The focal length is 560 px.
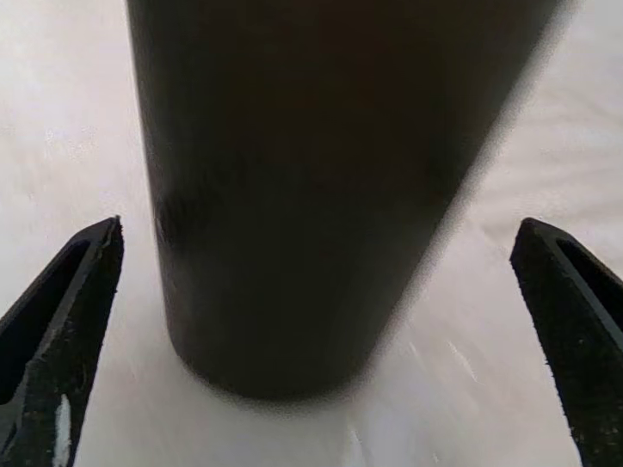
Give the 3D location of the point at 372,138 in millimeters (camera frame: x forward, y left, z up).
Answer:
(85, -9, 14)

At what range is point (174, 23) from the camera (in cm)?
7.6

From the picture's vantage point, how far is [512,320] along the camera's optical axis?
0.574ft

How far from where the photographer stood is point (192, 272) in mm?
95

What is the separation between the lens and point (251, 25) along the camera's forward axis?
0.244 feet

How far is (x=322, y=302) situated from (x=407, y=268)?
0.070 ft

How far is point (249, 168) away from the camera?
0.086 metres

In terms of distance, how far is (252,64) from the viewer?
0.078 metres

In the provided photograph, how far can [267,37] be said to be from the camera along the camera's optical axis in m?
0.075

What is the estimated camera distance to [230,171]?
0.086 meters

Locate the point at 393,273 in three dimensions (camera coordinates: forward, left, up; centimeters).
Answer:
(11.2, -1.6, -0.8)

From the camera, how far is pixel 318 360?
0.349 ft

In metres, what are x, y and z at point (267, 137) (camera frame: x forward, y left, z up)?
(0.084, 0.007, 0.014)
